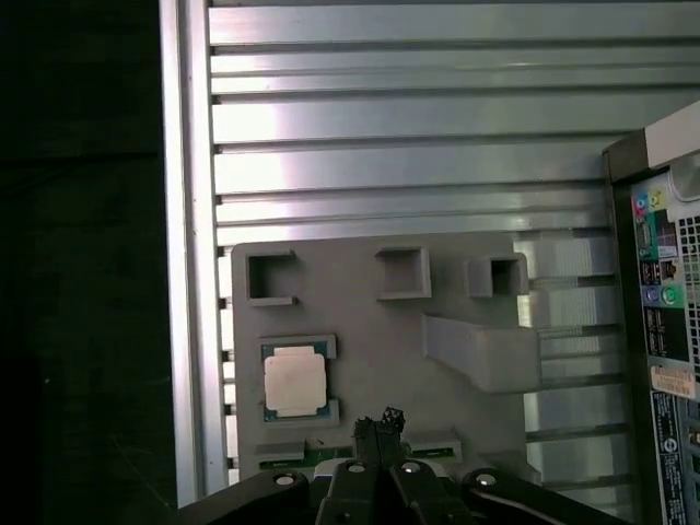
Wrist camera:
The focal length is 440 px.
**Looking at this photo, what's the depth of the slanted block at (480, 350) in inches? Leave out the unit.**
7.6

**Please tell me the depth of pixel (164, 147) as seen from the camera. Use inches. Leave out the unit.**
13.2

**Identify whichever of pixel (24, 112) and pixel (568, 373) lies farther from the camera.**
pixel (24, 112)

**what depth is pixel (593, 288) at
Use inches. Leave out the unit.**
13.7

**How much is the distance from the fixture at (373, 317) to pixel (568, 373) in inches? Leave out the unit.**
6.4

